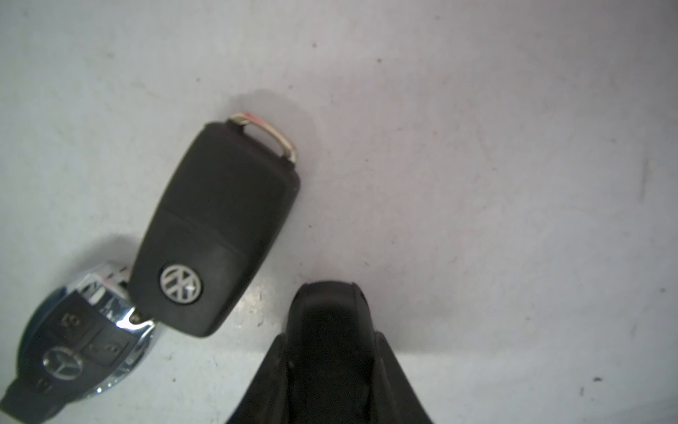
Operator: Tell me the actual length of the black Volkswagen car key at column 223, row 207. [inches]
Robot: 2.7
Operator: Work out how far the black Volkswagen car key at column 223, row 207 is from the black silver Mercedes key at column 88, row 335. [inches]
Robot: 2.6
